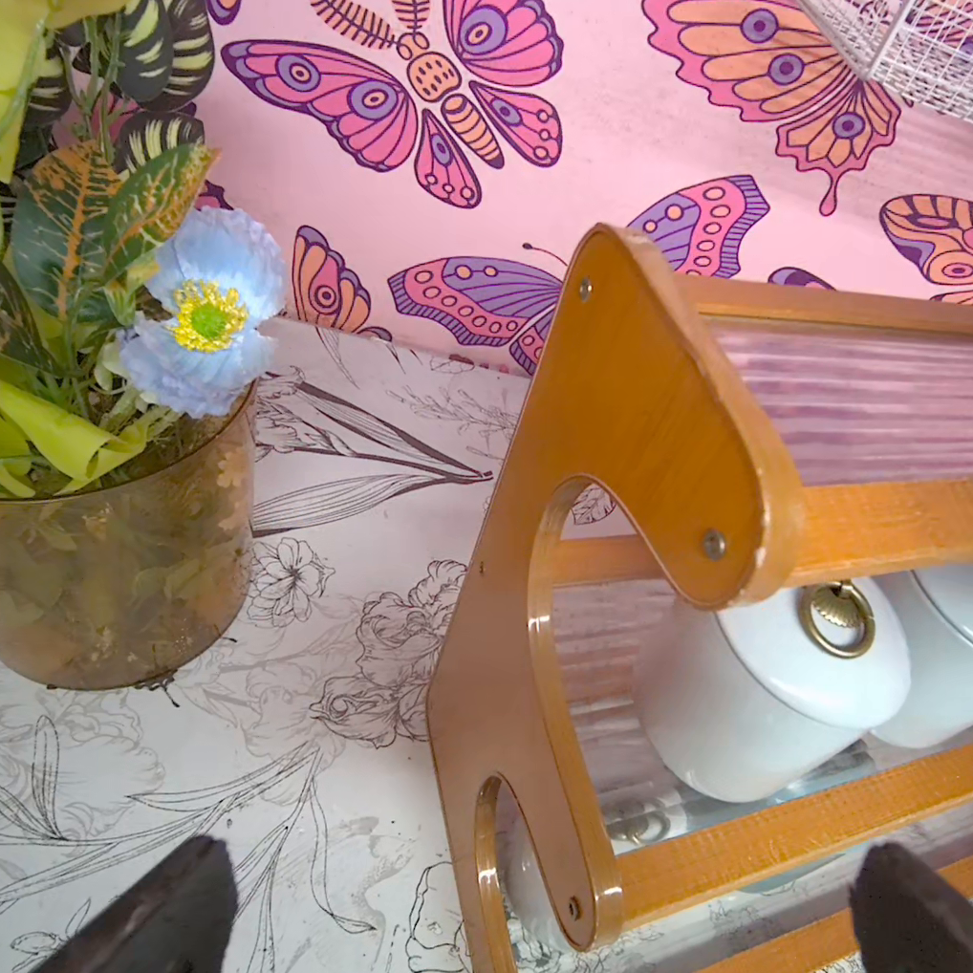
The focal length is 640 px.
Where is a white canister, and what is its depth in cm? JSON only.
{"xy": [766, 684], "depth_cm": 19.8}
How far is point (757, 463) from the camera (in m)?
0.126
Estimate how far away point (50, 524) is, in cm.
24.8
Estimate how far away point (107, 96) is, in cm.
30.4
